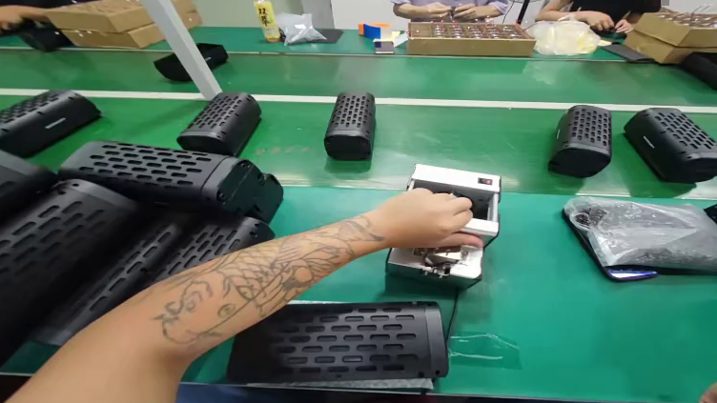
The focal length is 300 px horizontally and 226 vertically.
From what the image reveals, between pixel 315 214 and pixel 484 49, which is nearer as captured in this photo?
pixel 315 214

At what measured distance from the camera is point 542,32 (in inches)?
39.42

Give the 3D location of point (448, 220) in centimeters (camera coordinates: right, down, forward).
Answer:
(9.8, 2.6, 32.1)

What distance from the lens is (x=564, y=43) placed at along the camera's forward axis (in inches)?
38.35

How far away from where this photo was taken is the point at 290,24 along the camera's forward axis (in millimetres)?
1218

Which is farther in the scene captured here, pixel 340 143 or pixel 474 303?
pixel 340 143

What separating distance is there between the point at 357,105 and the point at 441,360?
62.0 centimetres

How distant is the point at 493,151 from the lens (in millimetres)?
668

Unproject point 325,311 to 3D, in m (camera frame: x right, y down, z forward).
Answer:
(-0.035, 0.165, 0.363)

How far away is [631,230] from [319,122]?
28.50 inches

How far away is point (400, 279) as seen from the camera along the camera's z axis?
47.3 cm

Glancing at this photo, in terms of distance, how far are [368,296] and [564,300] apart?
11.30 inches

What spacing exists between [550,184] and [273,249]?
56.2 centimetres

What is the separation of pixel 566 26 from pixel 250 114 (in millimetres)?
1180

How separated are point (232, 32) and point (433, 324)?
1.45 meters

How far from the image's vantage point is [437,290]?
458 mm

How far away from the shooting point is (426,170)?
422 millimetres

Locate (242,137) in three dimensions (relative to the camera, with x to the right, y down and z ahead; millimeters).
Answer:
(-268, -200, 722)

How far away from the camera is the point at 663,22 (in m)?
0.88

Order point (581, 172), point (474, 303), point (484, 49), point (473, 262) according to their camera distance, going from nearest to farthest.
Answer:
1. point (473, 262)
2. point (474, 303)
3. point (581, 172)
4. point (484, 49)

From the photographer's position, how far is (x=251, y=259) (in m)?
0.30

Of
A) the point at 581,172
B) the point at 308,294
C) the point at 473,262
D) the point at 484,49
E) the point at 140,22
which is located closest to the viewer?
the point at 473,262
